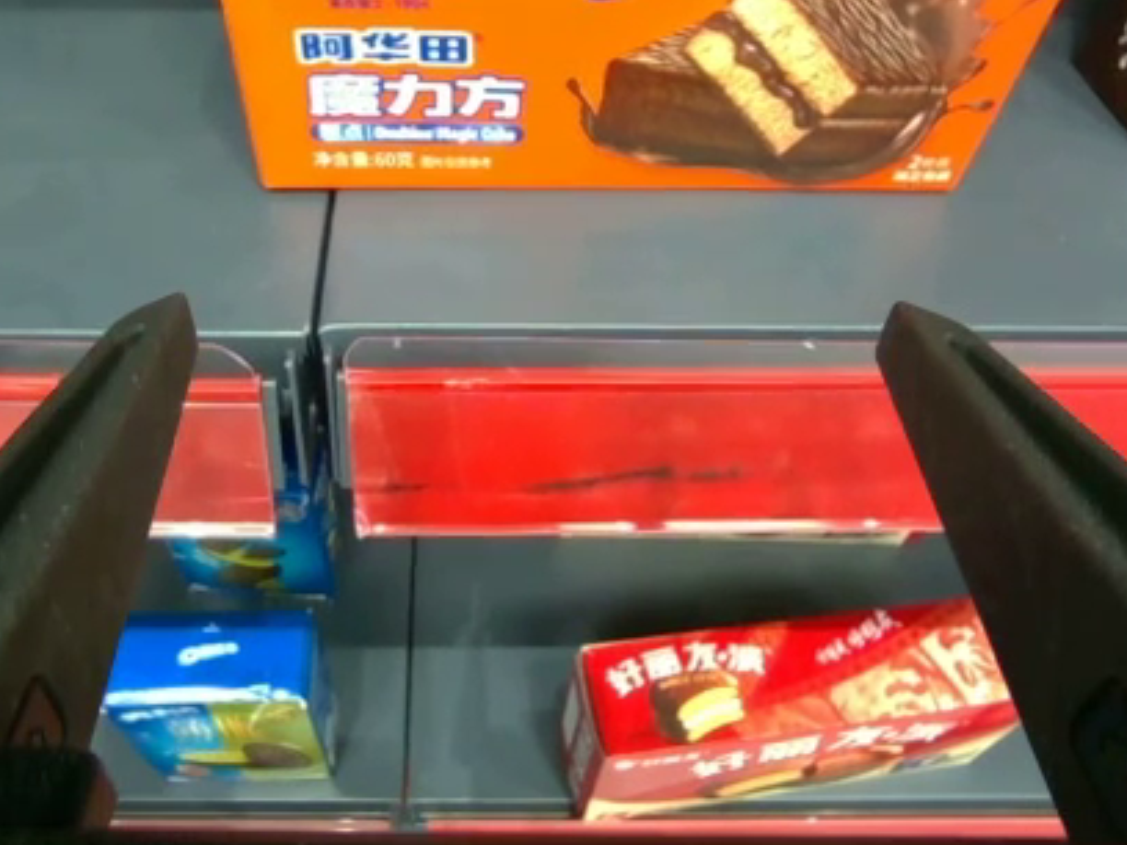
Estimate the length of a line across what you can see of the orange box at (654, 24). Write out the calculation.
Physical size ~ 17.7 cm
Edge pixels: (227, 24), (1048, 24)
Apparent size = 1048 - 227 = 821 px
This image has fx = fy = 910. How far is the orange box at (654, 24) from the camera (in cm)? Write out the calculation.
Depth = focal length * physical size / apparent size = 910 * 17.7 / 821 = 19.6 cm
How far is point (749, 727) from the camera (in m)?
0.440
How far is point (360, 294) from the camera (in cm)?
20.6
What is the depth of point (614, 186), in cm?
22.8
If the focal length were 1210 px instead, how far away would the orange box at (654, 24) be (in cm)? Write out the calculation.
Depth = focal length * physical size / apparent size = 1210 * 17.7 / 821 = 26.1 cm
